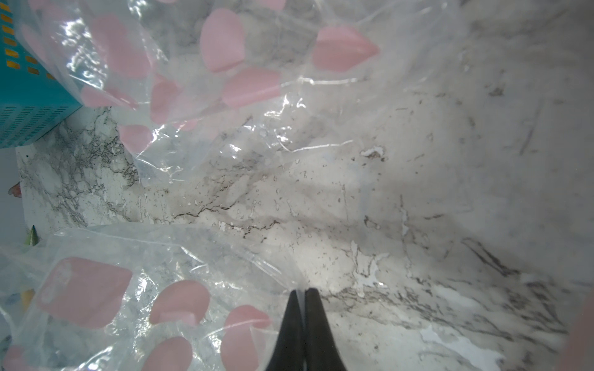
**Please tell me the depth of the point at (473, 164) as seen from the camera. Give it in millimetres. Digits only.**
94

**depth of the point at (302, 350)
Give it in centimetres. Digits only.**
6.7

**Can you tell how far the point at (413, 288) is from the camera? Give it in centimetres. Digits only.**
11.0

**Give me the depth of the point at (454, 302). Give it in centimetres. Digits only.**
10.2

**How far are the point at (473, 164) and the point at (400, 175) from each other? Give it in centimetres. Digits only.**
3.0

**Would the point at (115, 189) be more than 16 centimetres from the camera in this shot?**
yes

